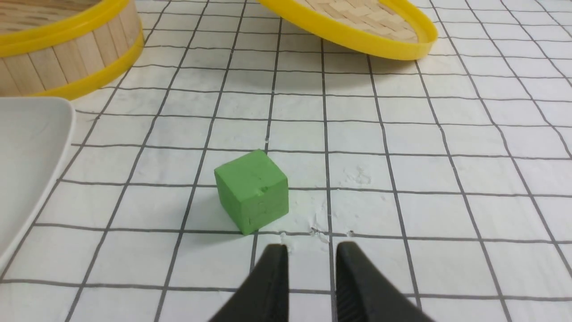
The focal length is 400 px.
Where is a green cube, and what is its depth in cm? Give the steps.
Position in the image: (253, 191)
Endpoints: (236, 158), (271, 222)
Size in pixels = √((271 - 236)² + (222 - 158)²) = 73 px
Real size ≈ 4.8 cm
Depth = focal length × real size / size in pixels = 400 × 4.8 / 73 = 26.3 cm
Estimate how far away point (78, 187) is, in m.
0.29
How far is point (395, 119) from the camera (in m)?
0.35
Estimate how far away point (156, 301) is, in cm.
23.1
